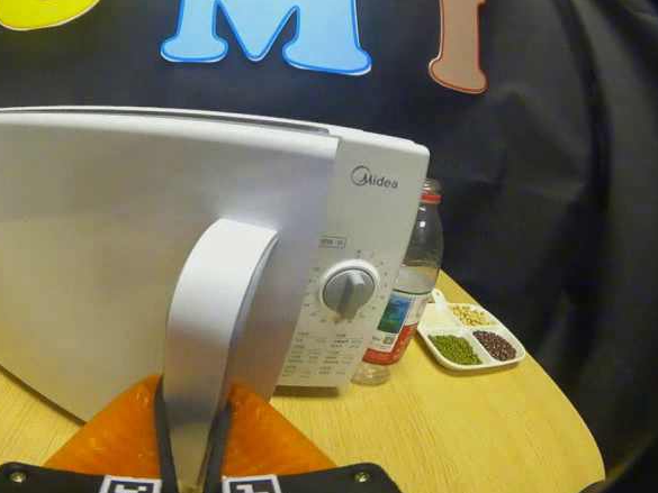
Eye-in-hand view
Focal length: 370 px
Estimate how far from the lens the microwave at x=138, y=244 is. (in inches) About 4.6 inches.
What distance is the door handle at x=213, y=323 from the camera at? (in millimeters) 95 millimeters.
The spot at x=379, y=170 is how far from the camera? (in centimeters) Estimated at 21.4 centimeters.
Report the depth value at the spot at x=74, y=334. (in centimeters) I'd estimate 14.2 centimeters.
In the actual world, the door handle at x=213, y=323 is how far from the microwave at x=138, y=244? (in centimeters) Around 5.0 centimeters.
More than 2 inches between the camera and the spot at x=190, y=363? Yep
